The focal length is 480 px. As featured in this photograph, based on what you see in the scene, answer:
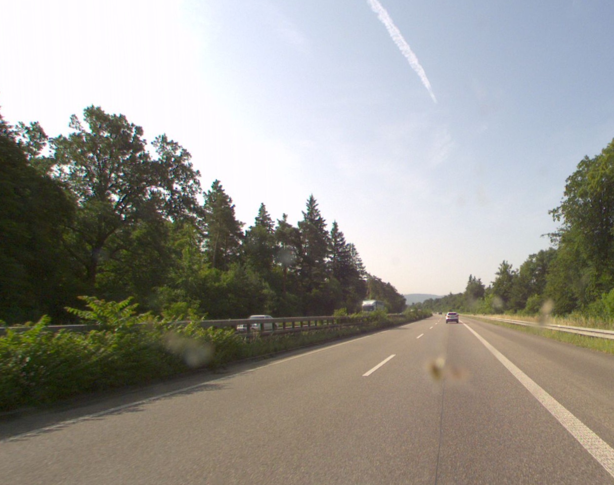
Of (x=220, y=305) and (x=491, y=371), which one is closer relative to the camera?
(x=491, y=371)

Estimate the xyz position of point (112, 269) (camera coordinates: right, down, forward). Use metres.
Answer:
(-19.56, 3.32, 59.79)

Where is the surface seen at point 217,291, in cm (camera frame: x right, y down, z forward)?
(-1185, 736, 7548)

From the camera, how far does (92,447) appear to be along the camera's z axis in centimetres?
628

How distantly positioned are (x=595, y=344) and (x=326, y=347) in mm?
11606

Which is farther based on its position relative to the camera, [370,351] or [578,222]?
[578,222]

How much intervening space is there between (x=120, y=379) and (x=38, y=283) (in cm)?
3855

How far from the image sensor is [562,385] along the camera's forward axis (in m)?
8.28

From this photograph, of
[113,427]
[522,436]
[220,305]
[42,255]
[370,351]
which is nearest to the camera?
[522,436]

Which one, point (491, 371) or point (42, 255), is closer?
point (491, 371)

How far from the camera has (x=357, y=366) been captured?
1347cm

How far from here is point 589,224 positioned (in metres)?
54.2

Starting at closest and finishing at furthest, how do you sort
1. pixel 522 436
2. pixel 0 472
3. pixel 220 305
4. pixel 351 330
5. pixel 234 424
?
pixel 522 436, pixel 0 472, pixel 234 424, pixel 351 330, pixel 220 305

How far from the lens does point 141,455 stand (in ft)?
18.9

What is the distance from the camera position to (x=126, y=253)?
63.7m

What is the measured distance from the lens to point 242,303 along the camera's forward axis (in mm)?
75284

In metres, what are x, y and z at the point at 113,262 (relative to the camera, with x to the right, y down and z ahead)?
(-20.40, 2.69, 62.75)

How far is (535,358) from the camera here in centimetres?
1342

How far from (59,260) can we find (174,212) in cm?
1467

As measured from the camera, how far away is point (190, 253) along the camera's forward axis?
70.9m

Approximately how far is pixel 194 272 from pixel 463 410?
67.5 m

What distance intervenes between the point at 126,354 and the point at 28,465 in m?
5.60

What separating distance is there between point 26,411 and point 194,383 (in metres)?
3.36
